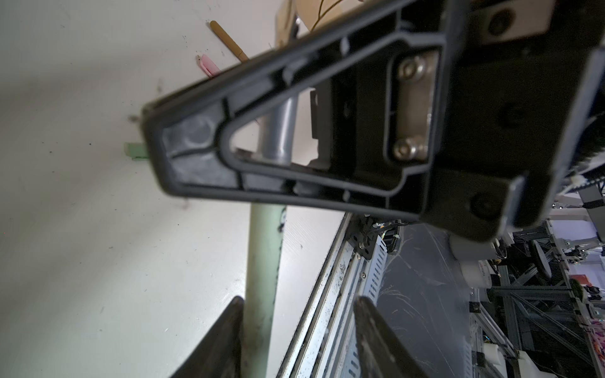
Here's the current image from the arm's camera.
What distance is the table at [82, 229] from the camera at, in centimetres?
18.8

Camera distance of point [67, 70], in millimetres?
216

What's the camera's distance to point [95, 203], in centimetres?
19.9

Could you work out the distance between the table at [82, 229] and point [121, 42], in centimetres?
21.2

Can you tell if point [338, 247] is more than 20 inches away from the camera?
no

